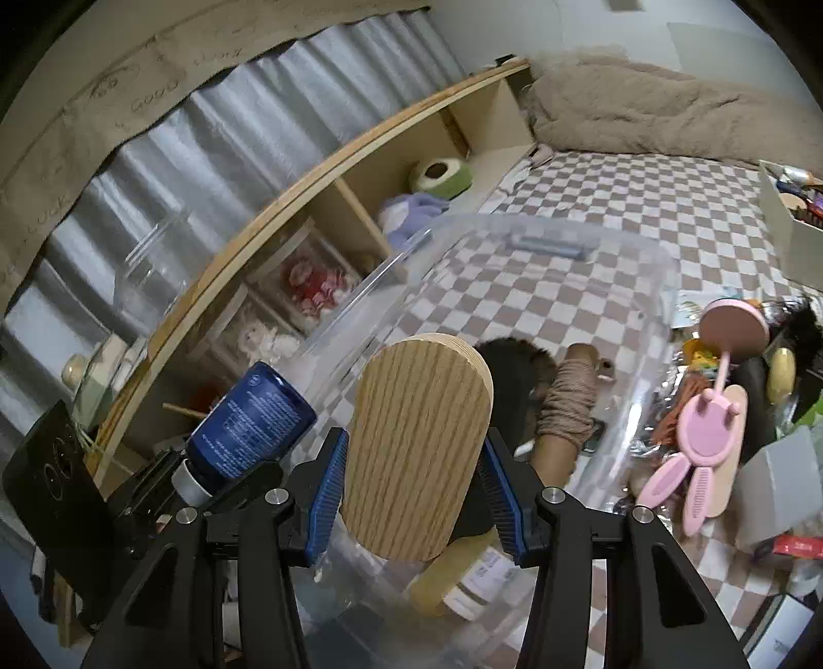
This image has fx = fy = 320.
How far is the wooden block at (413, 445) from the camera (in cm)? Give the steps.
Real span ≈ 4.3 cm
Endpoints: (349, 432), (477, 459)
Apparent span = √((477 - 349)² + (459 - 432)²) = 131 px
Depth = focal length · real span / apparent span = 320 · 4.3 / 131 = 10.5 cm
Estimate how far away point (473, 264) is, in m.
0.594
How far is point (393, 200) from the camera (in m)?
0.717
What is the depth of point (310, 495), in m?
0.079
